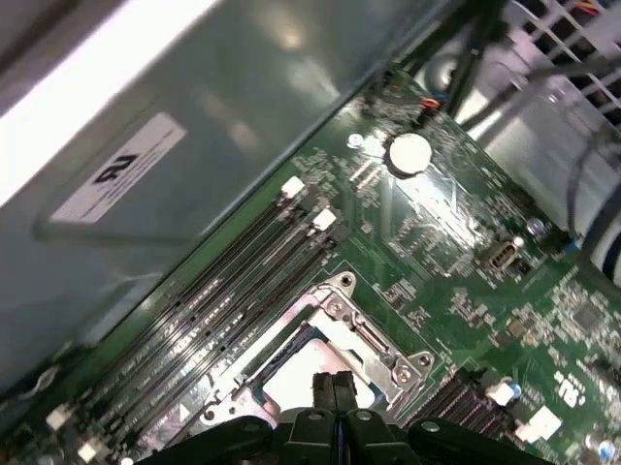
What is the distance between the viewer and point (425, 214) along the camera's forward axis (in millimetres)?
194

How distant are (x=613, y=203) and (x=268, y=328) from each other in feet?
0.51

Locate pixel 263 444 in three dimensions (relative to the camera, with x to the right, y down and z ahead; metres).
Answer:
(-0.012, 0.053, 0.097)

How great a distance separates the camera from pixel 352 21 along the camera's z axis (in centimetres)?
12.1

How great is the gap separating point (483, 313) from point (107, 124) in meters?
0.19

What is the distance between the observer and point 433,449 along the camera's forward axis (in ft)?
0.32

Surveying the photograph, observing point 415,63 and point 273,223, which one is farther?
point 415,63

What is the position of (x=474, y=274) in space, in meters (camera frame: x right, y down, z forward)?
(0.084, 0.019, 0.194)

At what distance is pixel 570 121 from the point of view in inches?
8.30

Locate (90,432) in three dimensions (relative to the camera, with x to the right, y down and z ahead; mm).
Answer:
(-100, 89, 174)

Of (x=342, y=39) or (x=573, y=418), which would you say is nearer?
(x=342, y=39)

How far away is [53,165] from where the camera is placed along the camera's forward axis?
0.06 meters

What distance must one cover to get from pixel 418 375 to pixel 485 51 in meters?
0.18

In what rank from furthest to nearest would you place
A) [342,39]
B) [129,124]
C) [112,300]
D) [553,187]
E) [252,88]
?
[553,187] > [112,300] > [342,39] > [252,88] > [129,124]

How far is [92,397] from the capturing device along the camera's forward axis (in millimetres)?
185

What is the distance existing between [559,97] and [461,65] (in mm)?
58

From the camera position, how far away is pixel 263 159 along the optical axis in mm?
167

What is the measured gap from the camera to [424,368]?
0.19 metres

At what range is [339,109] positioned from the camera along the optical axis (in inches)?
7.70

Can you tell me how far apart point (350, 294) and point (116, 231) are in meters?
0.12

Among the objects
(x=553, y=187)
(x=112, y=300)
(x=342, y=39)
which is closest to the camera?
(x=342, y=39)

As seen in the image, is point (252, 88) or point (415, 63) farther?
point (415, 63)
